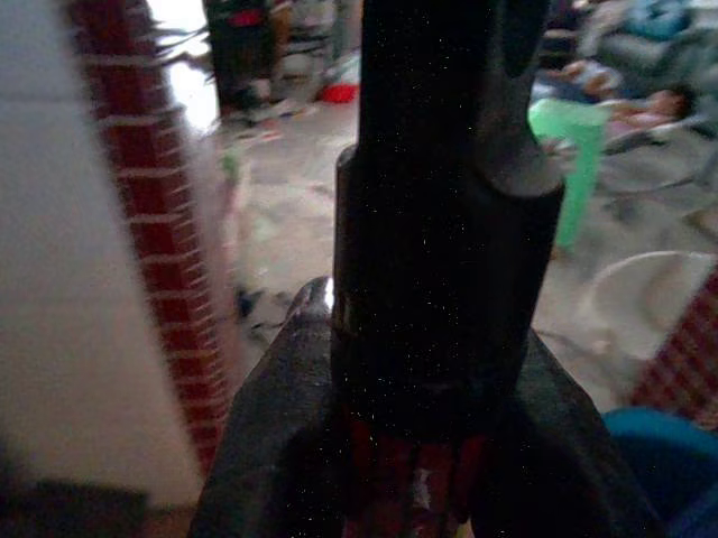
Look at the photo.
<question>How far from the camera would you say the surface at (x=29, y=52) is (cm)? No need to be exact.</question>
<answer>37 centimeters</answer>
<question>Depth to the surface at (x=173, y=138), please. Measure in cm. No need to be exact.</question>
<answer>42 centimeters</answer>
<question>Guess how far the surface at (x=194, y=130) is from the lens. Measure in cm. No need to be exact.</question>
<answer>46 centimeters</answer>
